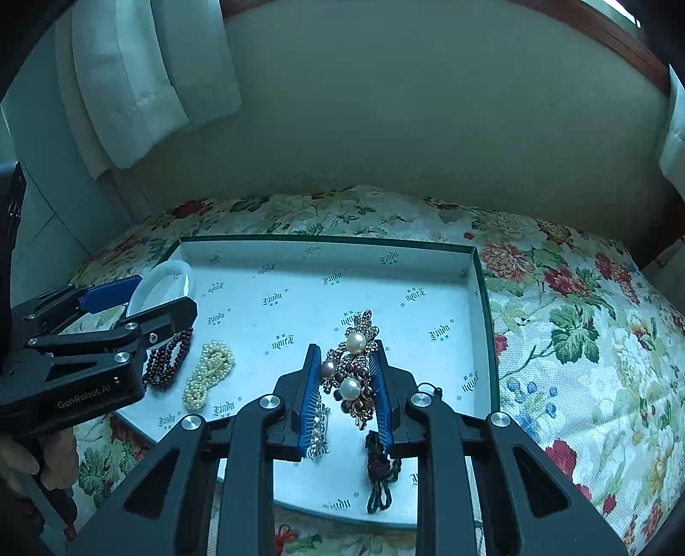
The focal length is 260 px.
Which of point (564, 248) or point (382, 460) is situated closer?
point (382, 460)

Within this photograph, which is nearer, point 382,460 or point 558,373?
point 382,460

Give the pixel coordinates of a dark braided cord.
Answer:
[379, 471]

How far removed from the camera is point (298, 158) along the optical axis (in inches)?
16.49

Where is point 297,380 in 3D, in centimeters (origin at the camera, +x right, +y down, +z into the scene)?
(-1.8, 3.5, 9.3)

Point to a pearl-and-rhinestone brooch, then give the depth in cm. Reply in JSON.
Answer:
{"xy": [355, 342], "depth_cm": 11.5}

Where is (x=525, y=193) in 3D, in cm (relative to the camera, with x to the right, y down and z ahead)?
(31.9, -16.5, 36.3)

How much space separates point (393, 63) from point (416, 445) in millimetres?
424

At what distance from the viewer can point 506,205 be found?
39.3cm

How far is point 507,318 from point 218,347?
248mm

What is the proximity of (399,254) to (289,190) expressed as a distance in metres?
0.31

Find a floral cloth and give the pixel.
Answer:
[578,325]

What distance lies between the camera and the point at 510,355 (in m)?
0.18

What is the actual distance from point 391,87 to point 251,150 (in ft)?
0.88

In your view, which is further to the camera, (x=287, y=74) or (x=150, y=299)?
(x=287, y=74)

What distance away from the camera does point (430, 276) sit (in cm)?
23.6

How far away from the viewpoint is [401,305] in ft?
0.72

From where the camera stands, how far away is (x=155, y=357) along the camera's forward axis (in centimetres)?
19.5

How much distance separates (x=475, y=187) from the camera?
15.36 inches

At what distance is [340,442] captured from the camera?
151 mm
